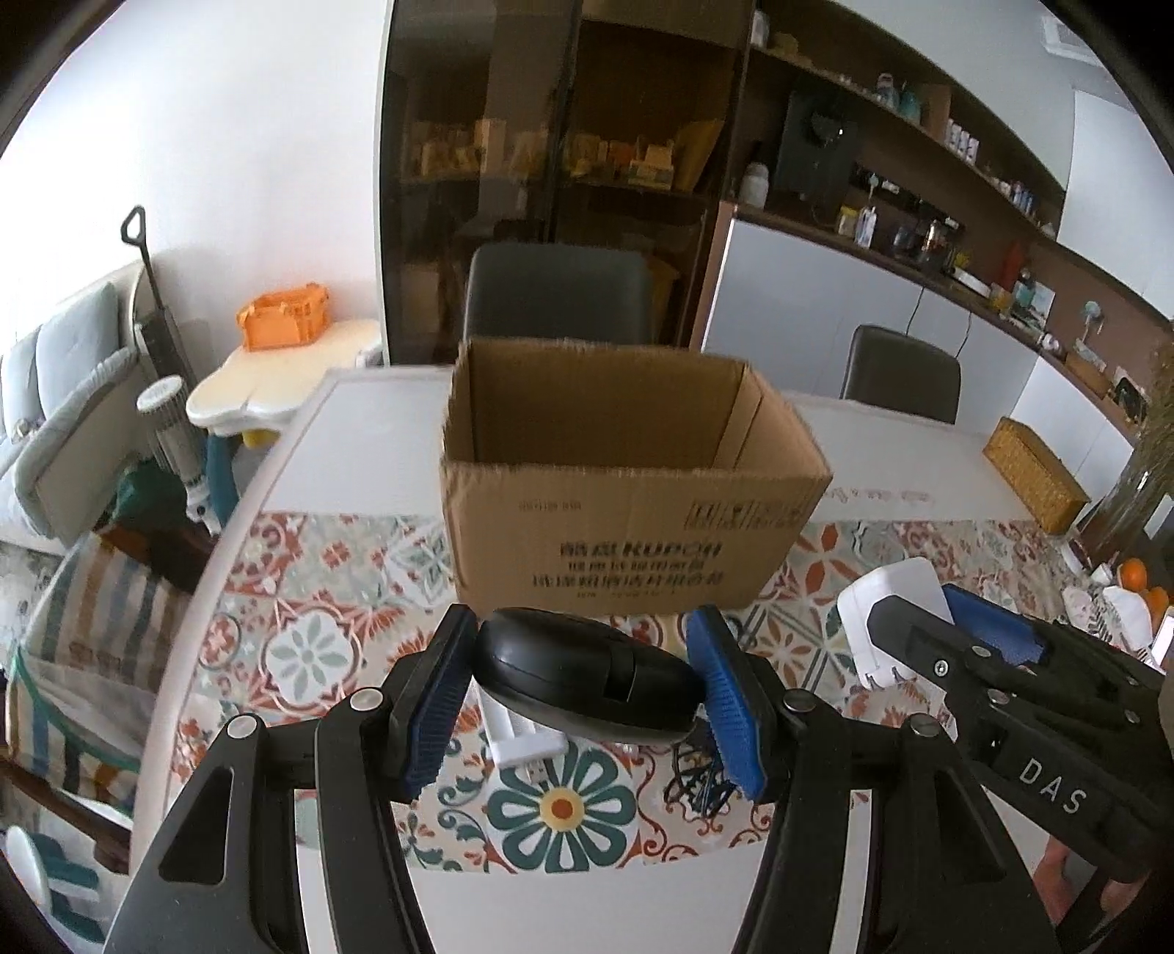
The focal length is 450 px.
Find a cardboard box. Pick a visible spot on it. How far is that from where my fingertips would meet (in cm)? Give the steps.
Where the fingertips would meet: at (581, 616), depth ≈ 13.1 cm
Cardboard box: at (605, 478), depth ≈ 22.5 cm
Forward = object depth − fingertip depth = 22.5 − 13.1 = 9.4 cm
Right of the fingertips ≈ 1.2 cm
Down from the fingertips ≈ -4.5 cm
Straight-line distance = √(forward² + right² + down²) = √(9.4² + 1.2² + (-4.5)²) = 10.5 cm
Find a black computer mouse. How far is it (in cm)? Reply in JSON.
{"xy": [569, 674], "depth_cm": 9.2}
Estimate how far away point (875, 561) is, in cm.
40.6
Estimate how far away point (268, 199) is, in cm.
98.0
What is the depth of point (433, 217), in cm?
93.8
